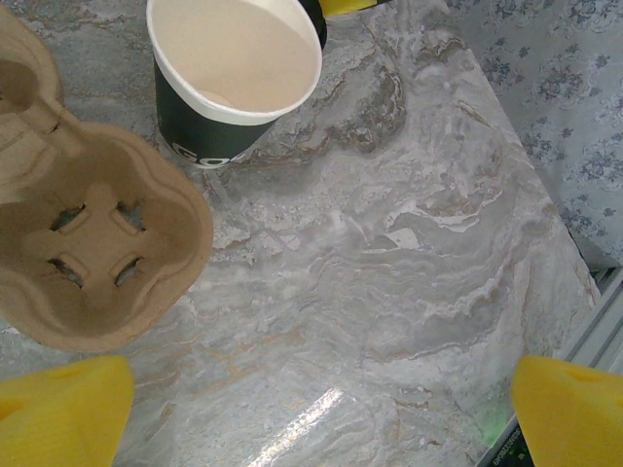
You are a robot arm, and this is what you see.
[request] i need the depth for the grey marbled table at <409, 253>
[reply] 34.6 cm
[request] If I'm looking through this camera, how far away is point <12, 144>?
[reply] 18.0 cm
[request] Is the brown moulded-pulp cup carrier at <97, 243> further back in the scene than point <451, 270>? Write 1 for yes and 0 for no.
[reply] 0
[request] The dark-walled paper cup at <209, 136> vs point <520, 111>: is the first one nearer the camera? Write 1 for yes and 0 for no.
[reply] 1
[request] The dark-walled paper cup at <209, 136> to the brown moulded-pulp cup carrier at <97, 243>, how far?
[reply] 9.5 cm
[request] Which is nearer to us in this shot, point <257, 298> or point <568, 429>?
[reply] Point <568, 429>
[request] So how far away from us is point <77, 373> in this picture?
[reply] 7.9 cm
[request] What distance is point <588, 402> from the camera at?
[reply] 6.8 cm
